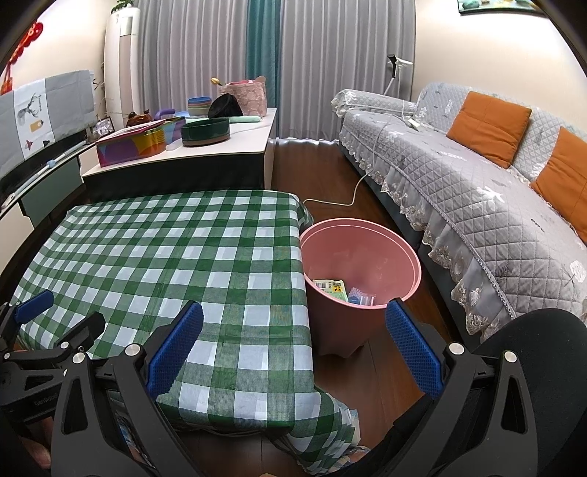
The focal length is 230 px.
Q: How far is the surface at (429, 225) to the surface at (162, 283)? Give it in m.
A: About 0.722 metres.
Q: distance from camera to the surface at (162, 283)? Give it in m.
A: Looks like 0.291 metres.
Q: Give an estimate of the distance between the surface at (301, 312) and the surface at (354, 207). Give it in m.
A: 0.908 metres or so.
